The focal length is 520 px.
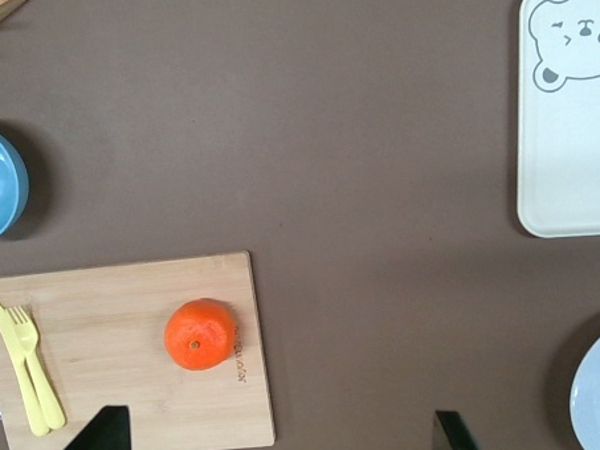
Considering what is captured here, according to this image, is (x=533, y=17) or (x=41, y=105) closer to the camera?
(x=533, y=17)

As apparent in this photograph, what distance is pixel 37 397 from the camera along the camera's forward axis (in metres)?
0.604

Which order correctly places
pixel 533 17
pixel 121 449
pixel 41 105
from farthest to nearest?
pixel 41 105 > pixel 533 17 > pixel 121 449

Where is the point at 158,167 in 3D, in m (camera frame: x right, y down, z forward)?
(-0.157, -0.063, 0.576)

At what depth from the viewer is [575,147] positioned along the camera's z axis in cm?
54.3

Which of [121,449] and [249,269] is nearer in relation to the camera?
[121,449]

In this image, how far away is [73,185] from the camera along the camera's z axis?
585 millimetres

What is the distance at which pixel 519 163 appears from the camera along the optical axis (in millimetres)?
549

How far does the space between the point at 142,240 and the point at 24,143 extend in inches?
6.58

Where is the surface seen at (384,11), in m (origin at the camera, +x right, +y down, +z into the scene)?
(0.088, -0.222, 0.537)

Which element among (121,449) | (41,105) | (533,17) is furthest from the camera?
(41,105)

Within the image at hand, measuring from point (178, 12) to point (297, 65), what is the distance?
0.137 metres

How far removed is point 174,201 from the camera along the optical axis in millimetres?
581

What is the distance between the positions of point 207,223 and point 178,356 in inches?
5.89

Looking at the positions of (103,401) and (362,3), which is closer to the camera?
(362,3)

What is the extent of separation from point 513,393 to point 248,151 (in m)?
0.419

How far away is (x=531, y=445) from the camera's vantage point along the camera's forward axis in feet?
1.974

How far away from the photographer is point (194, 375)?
597 mm

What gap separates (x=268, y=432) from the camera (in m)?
0.603

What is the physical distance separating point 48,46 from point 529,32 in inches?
20.01

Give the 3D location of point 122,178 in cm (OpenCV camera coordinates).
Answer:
(-19.8, -5.2, 58.0)

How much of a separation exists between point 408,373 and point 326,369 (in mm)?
97

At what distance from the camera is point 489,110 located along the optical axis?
54.5 centimetres
